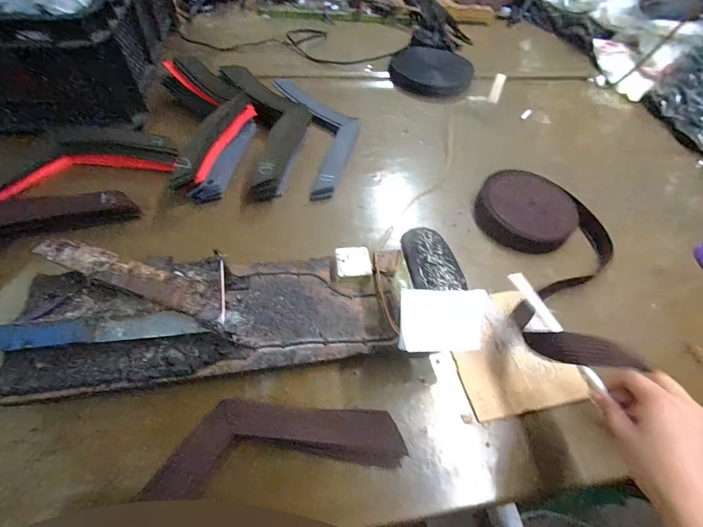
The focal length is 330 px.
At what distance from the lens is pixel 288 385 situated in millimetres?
397

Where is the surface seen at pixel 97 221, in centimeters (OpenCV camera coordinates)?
(-38.5, -6.4, 49.5)

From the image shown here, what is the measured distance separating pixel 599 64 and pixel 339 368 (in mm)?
1010

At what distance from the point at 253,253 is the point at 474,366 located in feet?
1.12

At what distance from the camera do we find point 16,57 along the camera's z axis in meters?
0.50

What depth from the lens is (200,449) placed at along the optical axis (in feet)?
1.17

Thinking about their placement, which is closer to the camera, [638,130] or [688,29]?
[688,29]

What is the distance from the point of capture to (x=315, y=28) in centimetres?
87.7

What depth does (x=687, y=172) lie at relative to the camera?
0.73 m

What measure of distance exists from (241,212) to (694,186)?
0.95 m

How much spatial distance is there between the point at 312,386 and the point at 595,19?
113.5 centimetres

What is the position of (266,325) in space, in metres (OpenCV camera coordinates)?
(-0.106, 0.078, 0.408)

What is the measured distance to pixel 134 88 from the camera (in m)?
0.56

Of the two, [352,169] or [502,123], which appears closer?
[352,169]

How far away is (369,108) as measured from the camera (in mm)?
729

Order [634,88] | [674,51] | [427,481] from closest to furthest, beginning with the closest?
[427,481] → [674,51] → [634,88]

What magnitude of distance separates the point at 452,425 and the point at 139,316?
386 mm

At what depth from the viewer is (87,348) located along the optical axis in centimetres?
37.1

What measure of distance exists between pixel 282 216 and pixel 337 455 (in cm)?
35.4

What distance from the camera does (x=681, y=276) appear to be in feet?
1.81

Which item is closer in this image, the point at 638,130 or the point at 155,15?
the point at 155,15

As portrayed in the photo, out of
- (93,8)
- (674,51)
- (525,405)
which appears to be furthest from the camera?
(674,51)

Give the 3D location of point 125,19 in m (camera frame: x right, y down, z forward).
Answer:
(-0.362, -0.391, 0.523)
